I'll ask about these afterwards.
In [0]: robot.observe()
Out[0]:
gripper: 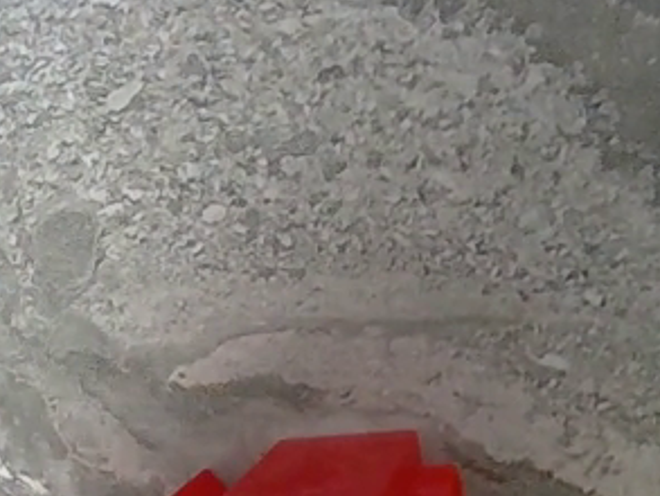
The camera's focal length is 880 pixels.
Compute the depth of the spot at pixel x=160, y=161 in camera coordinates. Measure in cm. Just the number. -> 12.1
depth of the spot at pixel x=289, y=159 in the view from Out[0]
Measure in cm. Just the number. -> 11.6
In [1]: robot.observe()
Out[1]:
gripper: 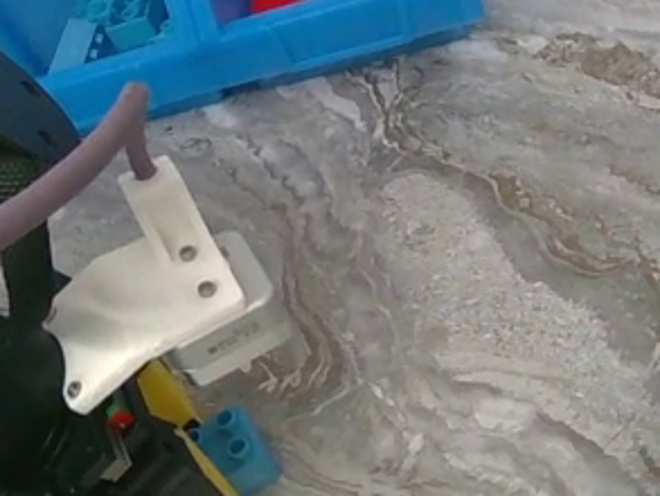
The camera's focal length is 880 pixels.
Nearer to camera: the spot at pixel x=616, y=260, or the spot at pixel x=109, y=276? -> spot at pixel x=109, y=276
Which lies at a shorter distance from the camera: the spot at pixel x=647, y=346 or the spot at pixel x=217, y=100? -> spot at pixel x=647, y=346
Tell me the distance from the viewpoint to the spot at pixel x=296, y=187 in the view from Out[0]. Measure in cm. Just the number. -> 11.6
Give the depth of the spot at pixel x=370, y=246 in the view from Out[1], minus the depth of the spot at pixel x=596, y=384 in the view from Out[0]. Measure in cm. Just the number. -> 32.4
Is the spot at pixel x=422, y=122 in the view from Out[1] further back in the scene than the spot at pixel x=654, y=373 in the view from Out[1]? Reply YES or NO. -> YES.
